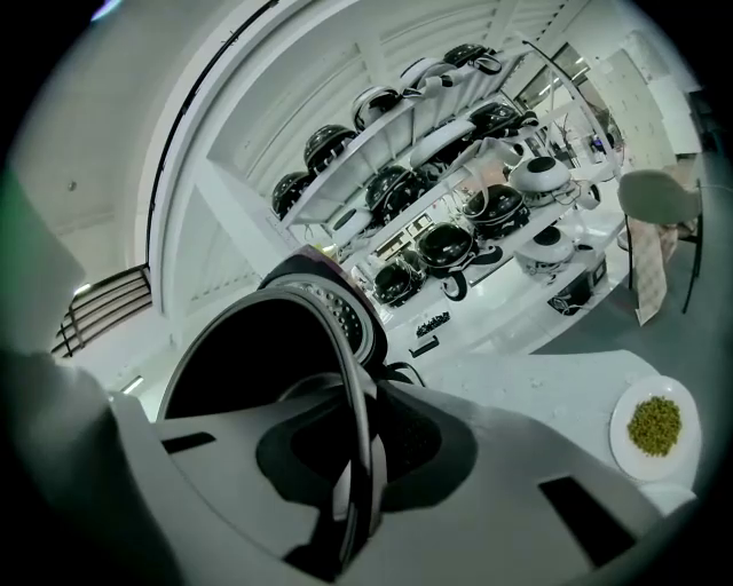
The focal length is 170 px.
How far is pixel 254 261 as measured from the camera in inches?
35.32

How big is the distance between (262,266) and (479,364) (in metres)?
1.097

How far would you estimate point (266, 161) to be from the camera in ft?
4.614

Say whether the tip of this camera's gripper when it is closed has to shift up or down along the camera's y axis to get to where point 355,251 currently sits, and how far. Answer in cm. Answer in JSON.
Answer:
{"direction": "up", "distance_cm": 30.4}

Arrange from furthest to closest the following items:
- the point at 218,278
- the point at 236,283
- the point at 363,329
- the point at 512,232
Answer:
1. the point at 236,283
2. the point at 218,278
3. the point at 512,232
4. the point at 363,329

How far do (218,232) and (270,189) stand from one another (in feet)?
2.882

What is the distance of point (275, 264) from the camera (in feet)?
2.873

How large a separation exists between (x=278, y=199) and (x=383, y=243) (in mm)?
623

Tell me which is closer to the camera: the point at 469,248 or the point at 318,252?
the point at 318,252

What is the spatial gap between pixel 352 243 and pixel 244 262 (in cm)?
310.4

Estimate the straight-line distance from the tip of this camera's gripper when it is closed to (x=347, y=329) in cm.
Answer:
21.0

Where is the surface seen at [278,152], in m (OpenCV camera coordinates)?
(-0.988, -1.589, 1.415)

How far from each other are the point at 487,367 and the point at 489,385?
5.1 cm

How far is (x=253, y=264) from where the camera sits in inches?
35.75

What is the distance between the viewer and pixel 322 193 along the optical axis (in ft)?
2.922

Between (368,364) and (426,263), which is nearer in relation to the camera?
(368,364)

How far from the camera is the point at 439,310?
1.496 metres

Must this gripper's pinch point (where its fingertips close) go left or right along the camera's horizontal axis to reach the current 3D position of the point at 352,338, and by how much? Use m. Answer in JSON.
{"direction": "left", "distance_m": 0.027}

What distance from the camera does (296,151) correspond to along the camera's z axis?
1.575 m

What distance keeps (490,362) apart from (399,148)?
4.620 ft

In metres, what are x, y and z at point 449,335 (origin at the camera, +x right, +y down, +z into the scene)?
(0.567, 0.262, 1.163)

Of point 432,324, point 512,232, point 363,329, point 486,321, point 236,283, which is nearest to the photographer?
point 363,329

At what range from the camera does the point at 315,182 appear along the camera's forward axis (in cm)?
76.5

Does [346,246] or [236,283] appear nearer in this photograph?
[346,246]

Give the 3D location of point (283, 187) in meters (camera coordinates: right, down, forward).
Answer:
(-0.478, -0.619, 0.799)

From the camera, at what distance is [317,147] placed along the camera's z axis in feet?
2.128

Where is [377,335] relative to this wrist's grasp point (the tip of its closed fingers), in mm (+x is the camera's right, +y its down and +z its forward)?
(20, 13, 199)
